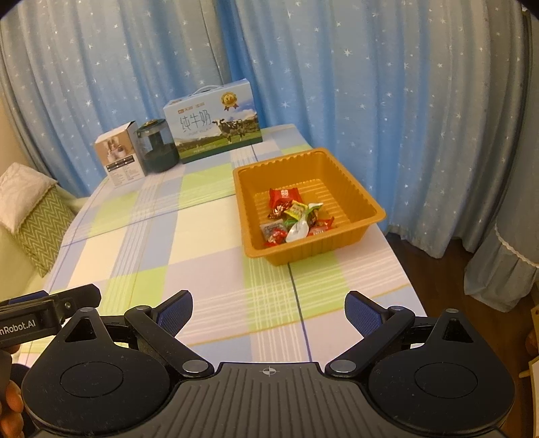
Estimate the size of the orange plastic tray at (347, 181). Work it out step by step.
Real size ~ 21.3 cm
Edges: (240, 221), (365, 189)
Apparent size = sqrt((365 - 240)**2 + (221 - 189)**2) = 129 px
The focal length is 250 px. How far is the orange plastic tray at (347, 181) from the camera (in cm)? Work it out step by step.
Distance from the camera = focal length * real size / apparent size = 250 * 21.3 / 129 = 41.3 cm
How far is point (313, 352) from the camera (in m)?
0.29
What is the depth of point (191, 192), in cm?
61.9
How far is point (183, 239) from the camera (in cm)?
49.1
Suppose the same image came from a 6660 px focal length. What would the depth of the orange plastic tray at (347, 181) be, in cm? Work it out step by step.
Distance from the camera = focal length * real size / apparent size = 6660 * 21.3 / 129 = 1099.7 cm
